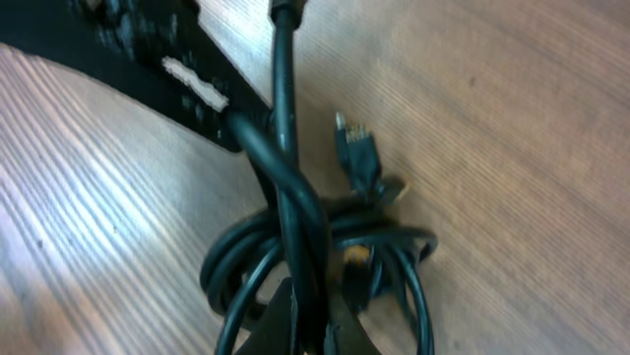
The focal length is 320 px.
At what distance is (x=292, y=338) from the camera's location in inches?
2.88

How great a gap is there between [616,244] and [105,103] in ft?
1.153

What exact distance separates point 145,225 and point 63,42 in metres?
0.197

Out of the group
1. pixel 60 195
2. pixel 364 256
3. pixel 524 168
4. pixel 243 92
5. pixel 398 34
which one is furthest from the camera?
pixel 60 195

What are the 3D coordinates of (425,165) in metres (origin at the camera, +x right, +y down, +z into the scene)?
(0.071, -0.007, 0.199)

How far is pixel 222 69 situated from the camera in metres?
0.070

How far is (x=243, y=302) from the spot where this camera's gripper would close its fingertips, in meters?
0.030

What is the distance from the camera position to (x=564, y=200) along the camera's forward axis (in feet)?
0.600

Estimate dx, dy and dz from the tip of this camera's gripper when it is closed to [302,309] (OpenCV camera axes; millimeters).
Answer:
(-2, -1, -14)

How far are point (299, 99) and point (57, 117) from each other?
20.0cm

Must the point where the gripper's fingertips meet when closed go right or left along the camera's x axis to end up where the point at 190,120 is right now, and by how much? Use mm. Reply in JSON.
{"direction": "left", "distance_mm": 27}

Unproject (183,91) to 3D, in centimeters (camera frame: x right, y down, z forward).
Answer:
(-2.8, -1.8, 6.9)

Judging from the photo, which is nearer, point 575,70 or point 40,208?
point 575,70

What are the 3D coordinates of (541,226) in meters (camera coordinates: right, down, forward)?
(0.134, 0.029, 0.183)

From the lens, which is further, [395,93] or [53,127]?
[53,127]

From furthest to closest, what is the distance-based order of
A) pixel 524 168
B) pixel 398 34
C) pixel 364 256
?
1. pixel 398 34
2. pixel 524 168
3. pixel 364 256

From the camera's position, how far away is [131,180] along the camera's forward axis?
23.5 centimetres

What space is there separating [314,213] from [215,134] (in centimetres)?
3.0

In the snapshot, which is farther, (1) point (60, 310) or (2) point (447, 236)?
(1) point (60, 310)

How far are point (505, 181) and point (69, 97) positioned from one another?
1.068 ft

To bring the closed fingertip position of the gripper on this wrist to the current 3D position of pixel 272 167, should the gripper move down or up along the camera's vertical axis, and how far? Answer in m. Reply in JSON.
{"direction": "up", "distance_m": 0.037}

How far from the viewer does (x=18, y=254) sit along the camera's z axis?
24.5cm

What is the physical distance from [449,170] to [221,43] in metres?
0.183

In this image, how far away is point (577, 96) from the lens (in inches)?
7.42

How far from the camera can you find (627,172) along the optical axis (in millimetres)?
179

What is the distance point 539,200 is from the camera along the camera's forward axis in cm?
18.5

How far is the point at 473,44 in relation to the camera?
20.3 cm
